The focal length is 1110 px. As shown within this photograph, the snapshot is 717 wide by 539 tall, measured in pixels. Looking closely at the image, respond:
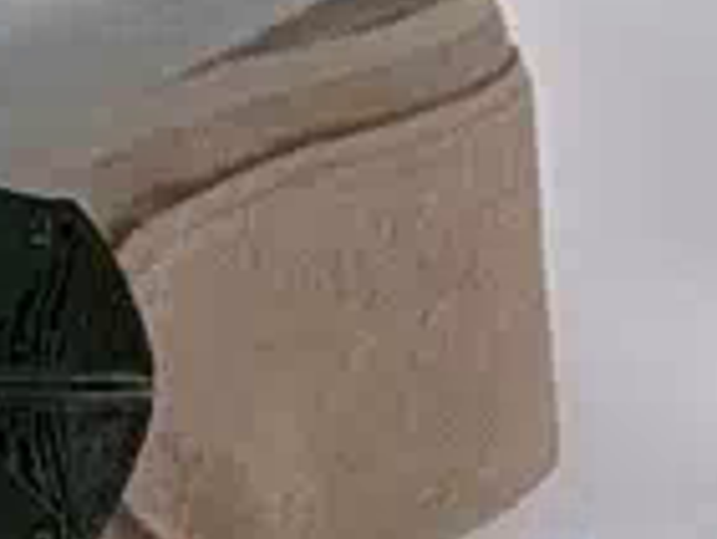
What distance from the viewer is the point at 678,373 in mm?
563

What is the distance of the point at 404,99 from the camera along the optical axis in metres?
0.294

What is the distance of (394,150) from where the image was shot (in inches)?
11.69

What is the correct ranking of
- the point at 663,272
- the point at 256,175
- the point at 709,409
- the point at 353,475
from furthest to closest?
the point at 709,409, the point at 663,272, the point at 353,475, the point at 256,175

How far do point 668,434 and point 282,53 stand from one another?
0.383 m

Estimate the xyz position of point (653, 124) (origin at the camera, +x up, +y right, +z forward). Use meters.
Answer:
(0.061, 0.125, 0.461)

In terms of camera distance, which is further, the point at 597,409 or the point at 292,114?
the point at 597,409

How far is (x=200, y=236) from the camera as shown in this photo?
277 mm

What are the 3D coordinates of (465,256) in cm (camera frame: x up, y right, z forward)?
(0.3, 3.2, 32.8)

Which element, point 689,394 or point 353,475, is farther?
point 689,394

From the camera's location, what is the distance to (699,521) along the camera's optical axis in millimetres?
655

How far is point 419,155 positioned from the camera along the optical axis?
30.3cm

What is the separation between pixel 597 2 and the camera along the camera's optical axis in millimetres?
407

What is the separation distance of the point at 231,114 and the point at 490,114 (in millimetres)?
75

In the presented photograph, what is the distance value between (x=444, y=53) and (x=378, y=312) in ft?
0.245

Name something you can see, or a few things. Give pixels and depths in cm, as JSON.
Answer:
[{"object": "towel", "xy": [368, 327], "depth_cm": 32.0}]

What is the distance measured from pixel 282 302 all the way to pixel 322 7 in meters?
0.077

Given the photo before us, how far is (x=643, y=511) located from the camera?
1.942 feet
